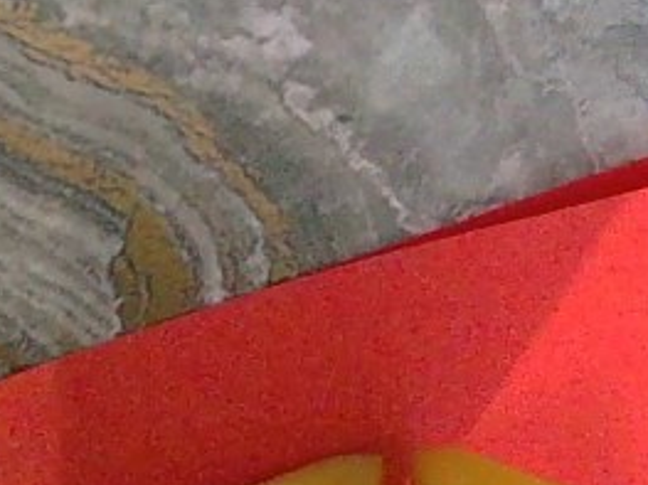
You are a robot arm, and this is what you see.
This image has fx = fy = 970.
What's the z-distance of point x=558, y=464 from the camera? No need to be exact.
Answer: I'd estimate 11 cm.
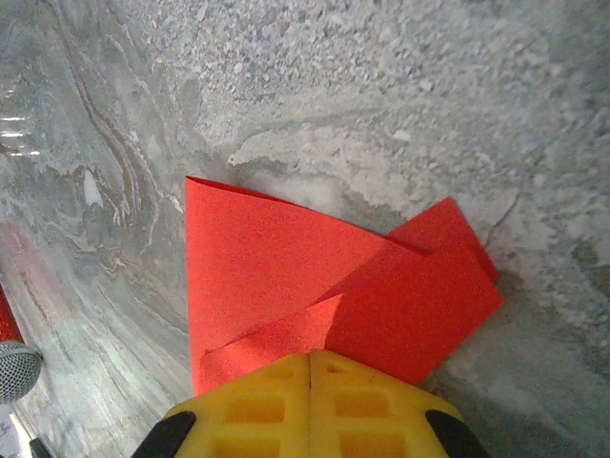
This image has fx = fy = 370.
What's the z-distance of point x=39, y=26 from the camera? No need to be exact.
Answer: I'd estimate 18 cm.
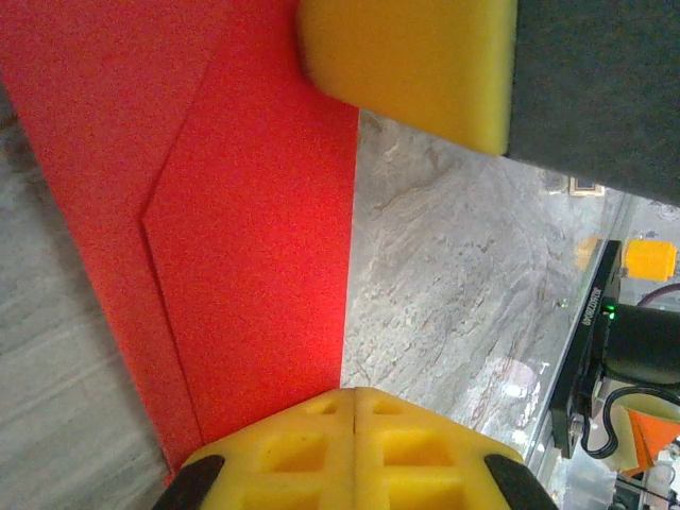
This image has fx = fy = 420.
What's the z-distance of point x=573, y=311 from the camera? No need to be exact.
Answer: I'd estimate 30 cm.
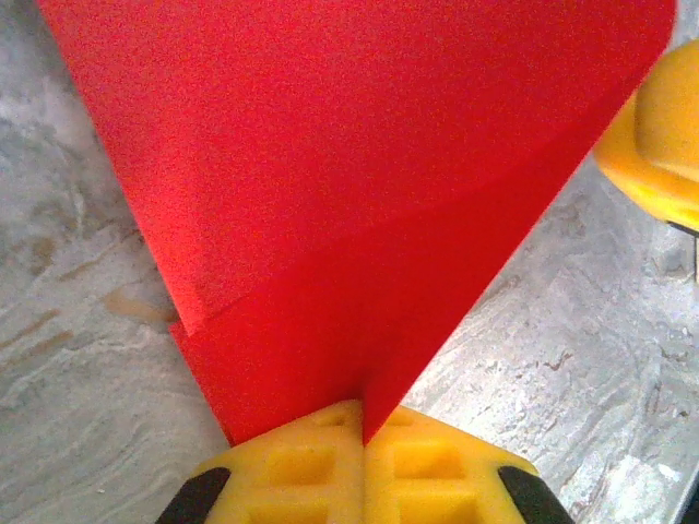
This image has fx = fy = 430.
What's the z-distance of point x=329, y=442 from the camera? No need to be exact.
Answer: I'd estimate 7 cm.
